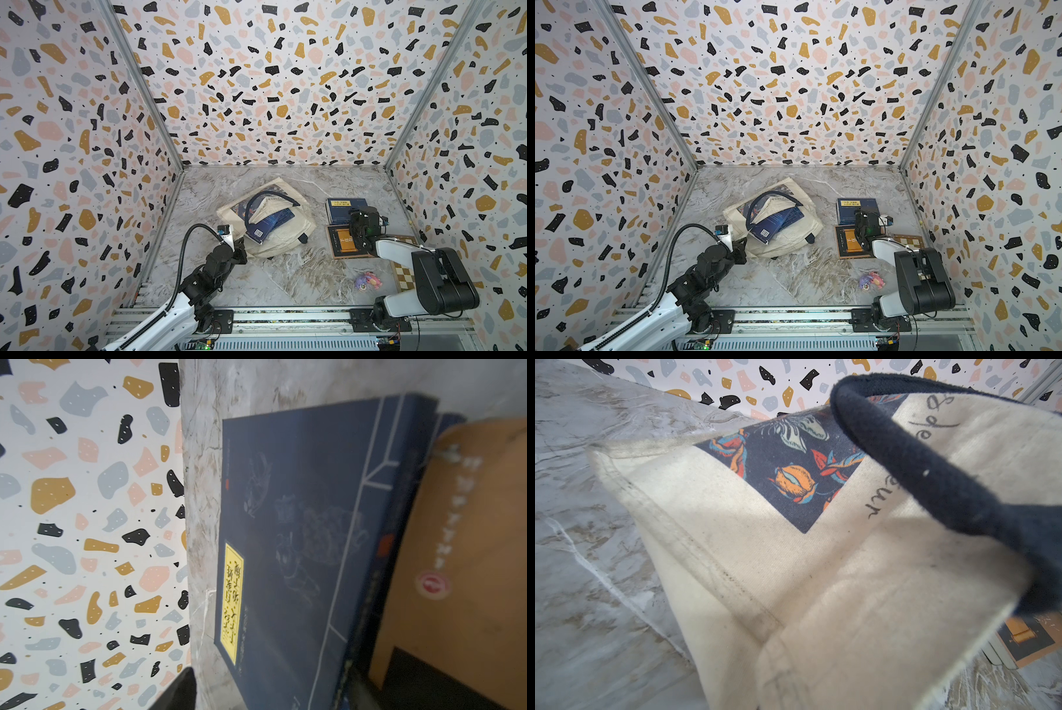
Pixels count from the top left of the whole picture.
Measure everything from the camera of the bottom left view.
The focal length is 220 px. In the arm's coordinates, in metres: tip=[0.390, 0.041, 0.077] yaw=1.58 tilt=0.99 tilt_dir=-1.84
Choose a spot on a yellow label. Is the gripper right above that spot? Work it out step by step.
Yellow label: pixel (231, 601)
Where the gripper would land: (302, 662)
Offset right in the image ≈ -0.078 m
Offset up in the image ≈ -0.001 m
Image right, in the arm's axes = (cos(yaw), sin(yaw)) = (cos(1.58), sin(1.58)) = (-0.009, 1.000)
Image up, in the arm's axes = (-sin(yaw), cos(yaw)) = (-1.000, -0.009)
Move = offset right · image right + offset up · image up = -0.078 · (-0.009, 1.000) + (-0.001) · (-1.000, -0.009) = (0.002, -0.078) m
Goal = tip + move = (0.390, 0.041) + (0.002, -0.078) = (0.392, -0.037) m
Distance to move = √(0.002² + (-0.078)²) = 0.078 m
Lined up (within 0.02 m)? 0.078 ≥ 0.02, so no
